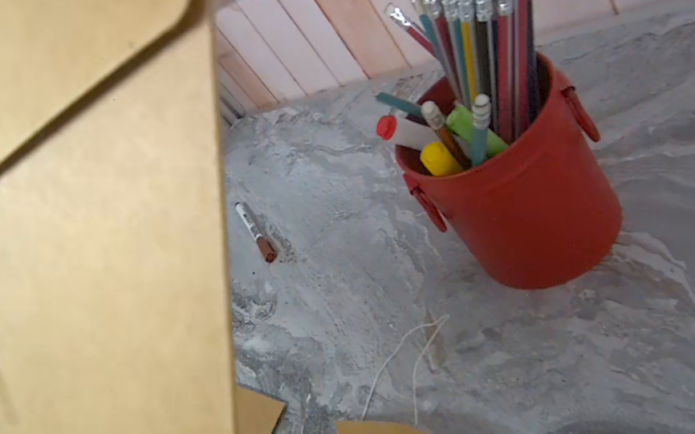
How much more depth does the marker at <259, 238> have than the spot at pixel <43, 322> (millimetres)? My estimate is 528 millimetres.
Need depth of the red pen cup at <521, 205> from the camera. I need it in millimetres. 347 millimetres.
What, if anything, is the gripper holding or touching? It isn't clear, because no gripper fingers can be made out for certain, though a large tan panel that looks like card or an envelope is very close to the camera on the left.
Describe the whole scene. A red bucket-shaped cup full of pencils and markers stands on a grey marbled surface, with a pinkish plank-patterned wall behind it. A marker with a reddish-brown cap and a loose white string lie on the surface. A large tan panel close to the camera fills the left side, and smaller tan pieces show at the bottom edge.
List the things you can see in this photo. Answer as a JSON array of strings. ["red bucket-shaped cup", "pencils", "markers", "white string", "tan flat panel", "tan pieces at the bottom edge", "grey marbled surface", "pinkish plank wall"]
